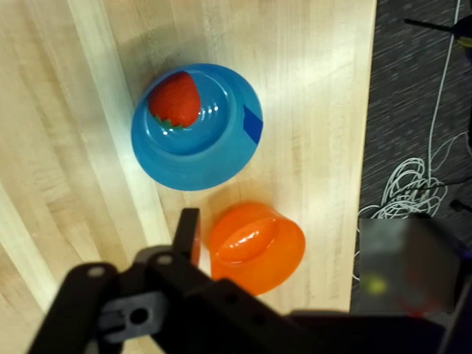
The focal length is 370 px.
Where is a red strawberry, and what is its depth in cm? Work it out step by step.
Position in the image: (174, 101)
Opposite edges: (161, 81), (190, 124)
Size in the image = √((190 - 161)² + (124 - 81)²) = 52 px
Real size ≈ 4.3 cm
Depth = focal length · real size / size in the image = 370 · 4.3 / 52 = 30.6 cm
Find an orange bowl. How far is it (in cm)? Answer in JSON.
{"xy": [256, 242], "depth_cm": 48.2}
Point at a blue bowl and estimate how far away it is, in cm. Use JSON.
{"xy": [192, 157], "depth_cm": 38.7}
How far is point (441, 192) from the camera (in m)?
2.400
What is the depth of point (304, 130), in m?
0.428
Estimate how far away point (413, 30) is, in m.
1.725
